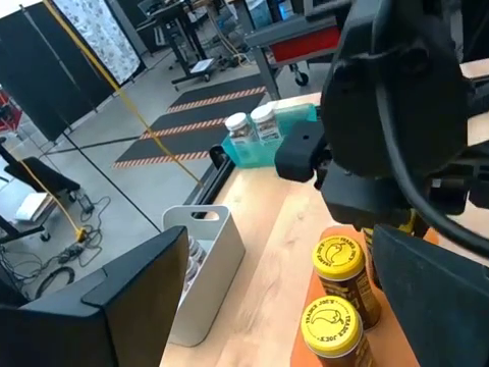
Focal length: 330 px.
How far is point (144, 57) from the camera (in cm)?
590.5
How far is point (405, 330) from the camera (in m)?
0.09
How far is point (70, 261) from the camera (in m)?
2.33
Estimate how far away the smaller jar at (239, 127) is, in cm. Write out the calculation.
Physical span ≈ 6.3 cm
Edge pixels: (234, 114), (245, 143)
Span in pixels = √((245 - 234)² + (143 - 114)²) = 31 px
Depth = focal length · physical span / span in pixels = 330 · 6.3 / 31 = 67.1 cm
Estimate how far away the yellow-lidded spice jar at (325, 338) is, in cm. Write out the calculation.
Physical span ≈ 4.7 cm
Edge pixels: (306, 345), (361, 326)
Span in pixels = √((361 - 306)² + (345 - 326)²) = 58 px
Depth = focal length · physical span / span in pixels = 330 · 4.7 / 58 = 26.7 cm
